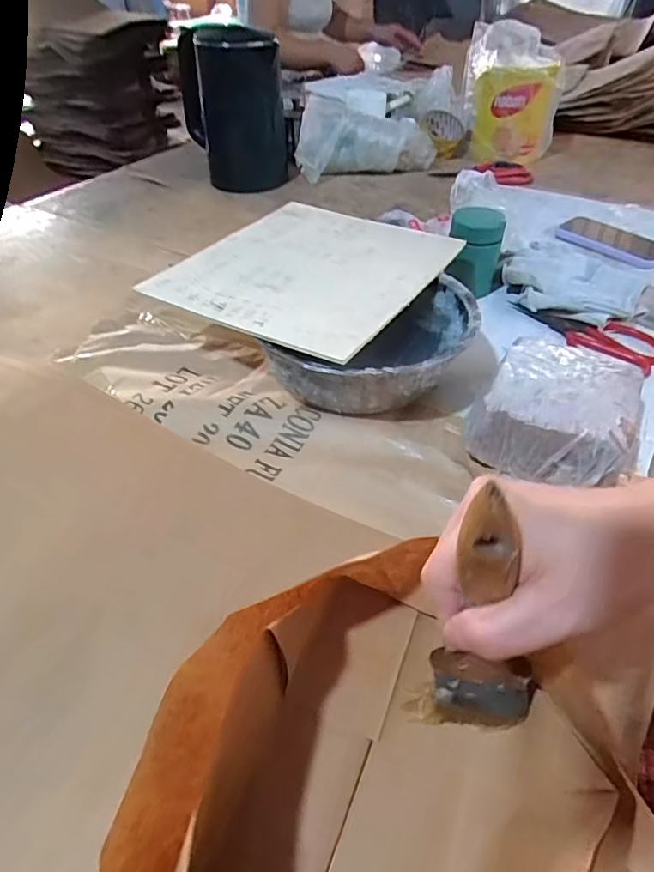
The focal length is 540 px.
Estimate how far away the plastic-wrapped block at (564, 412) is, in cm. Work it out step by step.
Endpoints: (465, 417), (642, 416)
Actual size ~ 15.2 cm
Apparent size = sqrt((642 - 465)**2 + (417 - 416)**2) = 177 px
Distance = focal length * actual size / apparent size = 540 * 15.2 / 177 = 46.4 cm
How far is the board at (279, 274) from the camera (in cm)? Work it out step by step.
Endpoints: (136, 290), (462, 242)
Actual size ~ 34.2 cm
Apparent size = sqrt((462 - 136)**2 + (290 - 242)**2) = 330 px
Distance = focal length * actual size / apparent size = 540 * 34.2 / 330 = 56.0 cm
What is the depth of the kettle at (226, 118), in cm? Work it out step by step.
Endpoints: (226, 24), (241, 193)
Actual size ~ 29.8 cm
Apparent size = sqrt((241 - 226)**2 + (193 - 24)**2) = 170 px
Distance = focal length * actual size / apparent size = 540 * 29.8 / 170 = 94.7 cm
